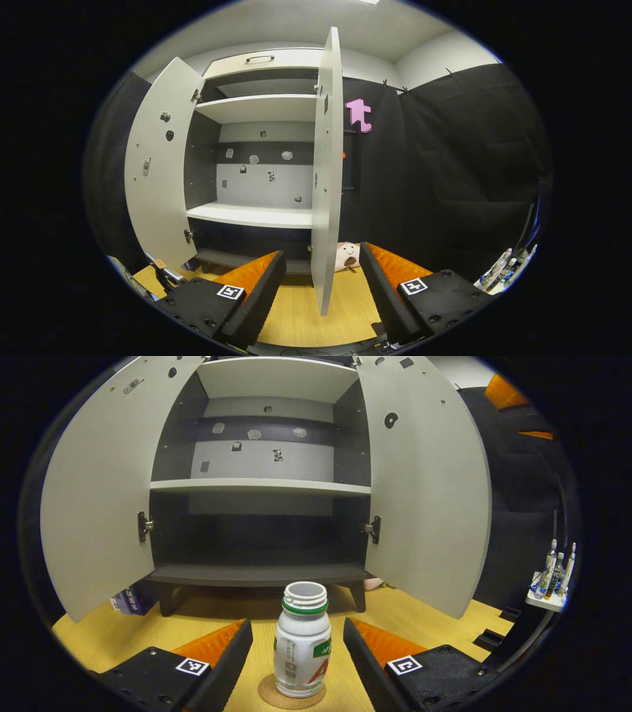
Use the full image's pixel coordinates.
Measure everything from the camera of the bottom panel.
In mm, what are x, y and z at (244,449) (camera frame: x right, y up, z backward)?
(-230, 318, -528)

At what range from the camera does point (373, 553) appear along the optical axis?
37.6 cm

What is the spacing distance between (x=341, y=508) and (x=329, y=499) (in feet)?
0.279

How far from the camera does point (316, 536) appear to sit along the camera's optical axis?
2.037 ft

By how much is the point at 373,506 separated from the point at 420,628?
36.8cm

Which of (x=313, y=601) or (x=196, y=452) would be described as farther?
(x=196, y=452)

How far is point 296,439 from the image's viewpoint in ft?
1.870

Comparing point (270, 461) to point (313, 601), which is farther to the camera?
point (270, 461)

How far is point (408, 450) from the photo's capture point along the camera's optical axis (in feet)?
0.860

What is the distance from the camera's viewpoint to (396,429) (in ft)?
0.904

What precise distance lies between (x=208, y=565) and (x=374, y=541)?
375mm

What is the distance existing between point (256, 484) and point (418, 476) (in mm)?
277

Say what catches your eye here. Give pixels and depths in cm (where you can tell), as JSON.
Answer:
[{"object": "wooden floor", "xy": [434, 618], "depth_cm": 40.0}, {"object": "round cork coaster", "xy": [291, 700]}, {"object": "small white shelf", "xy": [548, 603]}, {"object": "blue box", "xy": [128, 598]}, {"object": "wood floor", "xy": [101, 629]}, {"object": "cabinet", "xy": [259, 489]}]

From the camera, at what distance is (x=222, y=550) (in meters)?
0.491

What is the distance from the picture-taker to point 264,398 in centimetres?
50.7

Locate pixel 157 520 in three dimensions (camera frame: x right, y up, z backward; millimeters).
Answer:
(-326, 32, -284)

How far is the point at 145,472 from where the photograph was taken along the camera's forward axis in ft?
0.690

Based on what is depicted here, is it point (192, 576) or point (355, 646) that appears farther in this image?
point (192, 576)
